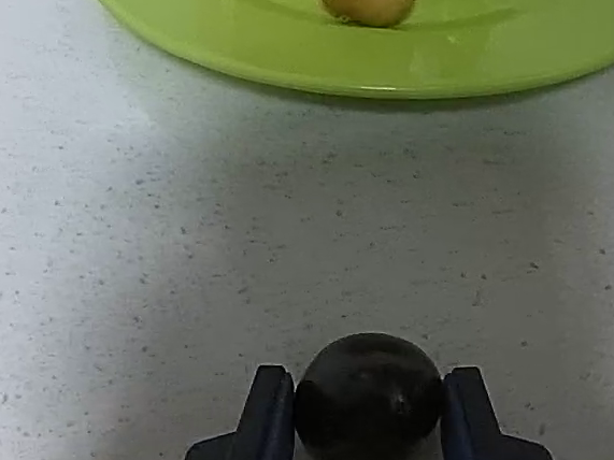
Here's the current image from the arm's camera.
Give your best guess for how wide the dark round fruit located at (371, 393) is. In cm, please.
2.7 centimetres.
Checking: how far is the dark round fruit located at (371, 393) from my camera right now? In cm, please.
11.1 centimetres.
